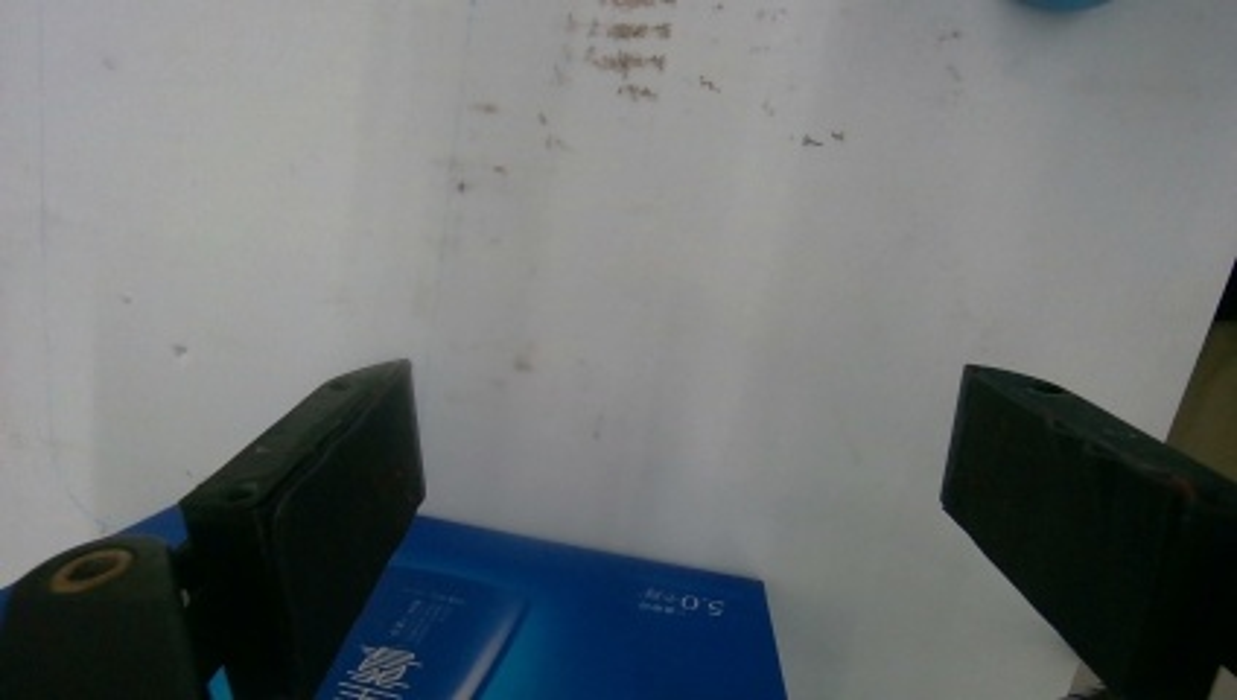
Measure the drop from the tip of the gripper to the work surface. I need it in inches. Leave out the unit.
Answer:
5.7
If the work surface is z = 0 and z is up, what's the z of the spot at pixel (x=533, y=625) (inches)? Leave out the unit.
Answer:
2.4
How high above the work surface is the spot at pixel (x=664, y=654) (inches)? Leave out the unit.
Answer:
2.5
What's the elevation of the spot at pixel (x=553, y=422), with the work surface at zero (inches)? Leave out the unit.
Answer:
0.0
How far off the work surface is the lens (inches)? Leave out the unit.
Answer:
10.1
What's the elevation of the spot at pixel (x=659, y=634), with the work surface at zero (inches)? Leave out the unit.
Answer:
2.1
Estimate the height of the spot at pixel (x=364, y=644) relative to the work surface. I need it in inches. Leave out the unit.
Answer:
3.5
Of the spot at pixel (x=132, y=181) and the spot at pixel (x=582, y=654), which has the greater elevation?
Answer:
spot at pixel (x=582, y=654)
